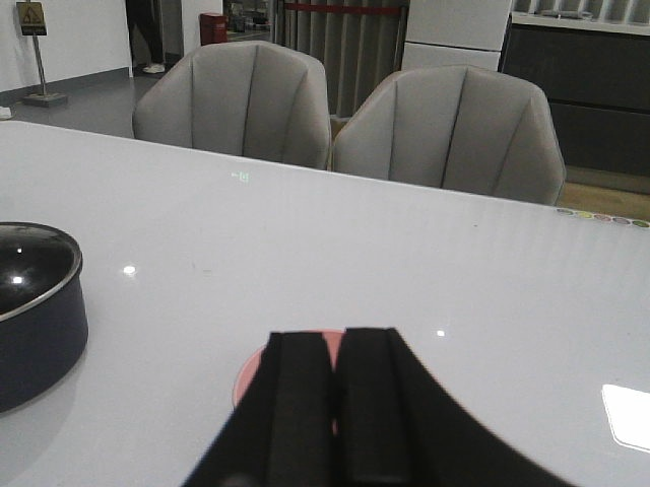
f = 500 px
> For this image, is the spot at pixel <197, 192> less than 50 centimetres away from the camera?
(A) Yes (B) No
B
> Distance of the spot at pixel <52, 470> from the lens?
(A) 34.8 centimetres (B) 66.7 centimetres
A
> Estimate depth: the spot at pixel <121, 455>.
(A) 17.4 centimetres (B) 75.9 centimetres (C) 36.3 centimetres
C
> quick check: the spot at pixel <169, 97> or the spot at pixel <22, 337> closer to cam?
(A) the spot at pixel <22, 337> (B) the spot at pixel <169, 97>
A
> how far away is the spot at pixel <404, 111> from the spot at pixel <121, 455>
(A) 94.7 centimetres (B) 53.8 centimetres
A
